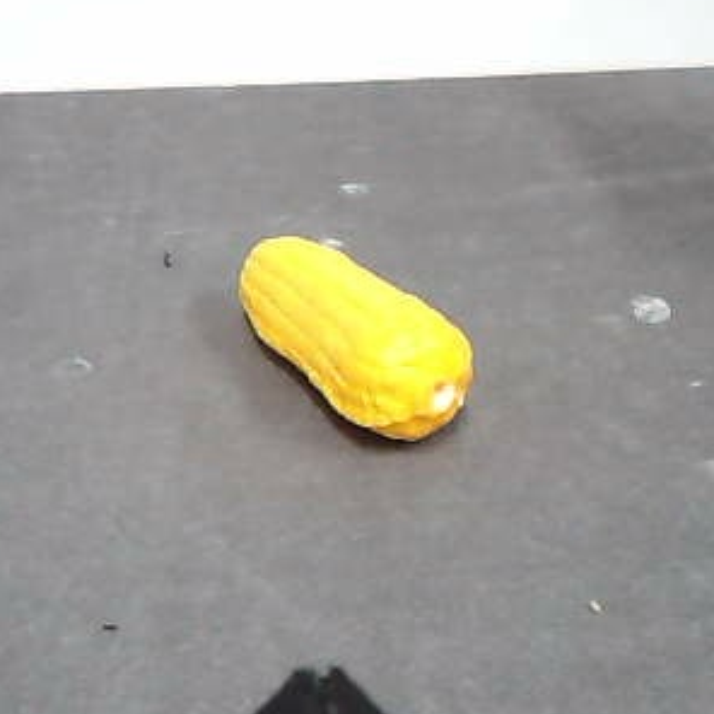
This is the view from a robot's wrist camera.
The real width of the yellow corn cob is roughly 2 inches.
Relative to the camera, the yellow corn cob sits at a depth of 14 inches.
